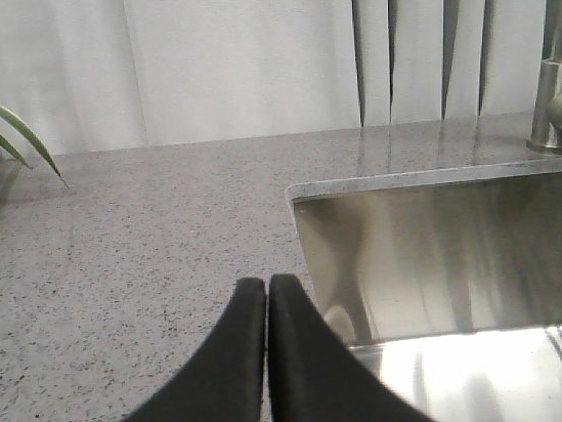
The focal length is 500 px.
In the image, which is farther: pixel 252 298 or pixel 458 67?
pixel 458 67

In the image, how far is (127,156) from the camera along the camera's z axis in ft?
2.01

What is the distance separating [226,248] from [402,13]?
391 millimetres

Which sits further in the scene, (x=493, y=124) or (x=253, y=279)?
(x=493, y=124)

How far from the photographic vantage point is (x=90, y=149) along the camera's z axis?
63.5cm

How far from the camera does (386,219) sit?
1.684 feet

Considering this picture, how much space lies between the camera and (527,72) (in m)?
0.65

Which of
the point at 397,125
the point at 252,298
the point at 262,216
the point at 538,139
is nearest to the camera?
the point at 252,298

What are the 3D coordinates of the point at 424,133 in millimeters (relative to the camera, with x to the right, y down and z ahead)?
(173, -94, 619)

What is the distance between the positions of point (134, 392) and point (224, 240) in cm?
16.1

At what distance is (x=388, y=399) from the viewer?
73 millimetres

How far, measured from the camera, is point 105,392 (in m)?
0.26

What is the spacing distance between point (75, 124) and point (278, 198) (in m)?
0.31

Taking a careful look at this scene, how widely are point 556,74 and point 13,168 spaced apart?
600 millimetres

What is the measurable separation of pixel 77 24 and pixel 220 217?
312mm

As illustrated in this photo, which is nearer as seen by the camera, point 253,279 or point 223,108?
point 253,279

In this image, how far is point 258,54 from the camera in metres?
0.61

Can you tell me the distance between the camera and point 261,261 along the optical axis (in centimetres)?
36.8

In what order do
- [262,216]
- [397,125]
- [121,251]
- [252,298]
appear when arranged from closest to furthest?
[252,298] → [121,251] → [262,216] → [397,125]

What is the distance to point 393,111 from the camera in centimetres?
65.7

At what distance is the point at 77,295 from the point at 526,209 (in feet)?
1.44

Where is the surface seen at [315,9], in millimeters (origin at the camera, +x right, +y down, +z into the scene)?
(41, -238, 594)

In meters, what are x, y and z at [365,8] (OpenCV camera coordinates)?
(0.101, -0.240, 0.599)
